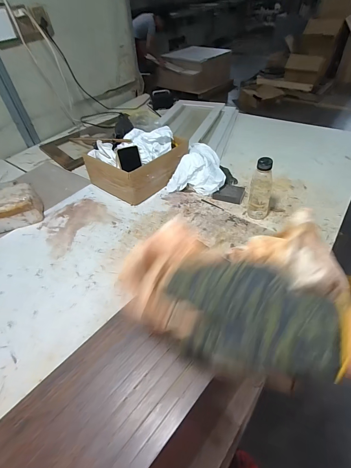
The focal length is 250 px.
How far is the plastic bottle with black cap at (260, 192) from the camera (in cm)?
73.8
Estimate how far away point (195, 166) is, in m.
0.877
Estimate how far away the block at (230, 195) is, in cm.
87.1
